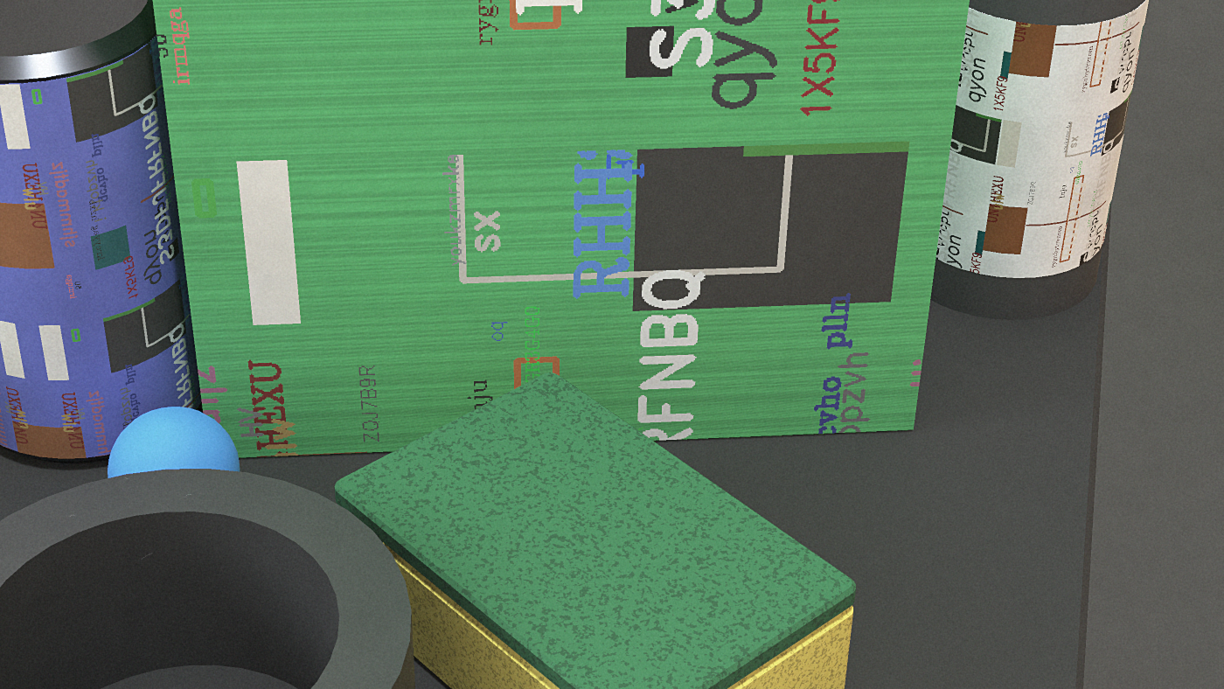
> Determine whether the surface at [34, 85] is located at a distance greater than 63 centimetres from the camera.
No.
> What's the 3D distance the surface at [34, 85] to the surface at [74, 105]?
Approximately 1.1 centimetres.
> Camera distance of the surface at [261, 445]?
Approximately 56.1 centimetres.
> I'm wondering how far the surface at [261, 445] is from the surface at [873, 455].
Approximately 16.4 centimetres.
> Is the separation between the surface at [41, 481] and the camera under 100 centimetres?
Yes.
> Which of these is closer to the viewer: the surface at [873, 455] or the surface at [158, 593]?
The surface at [158, 593].
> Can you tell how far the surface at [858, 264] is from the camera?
Approximately 54.3 centimetres.
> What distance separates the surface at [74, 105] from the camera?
Approximately 49.6 centimetres.
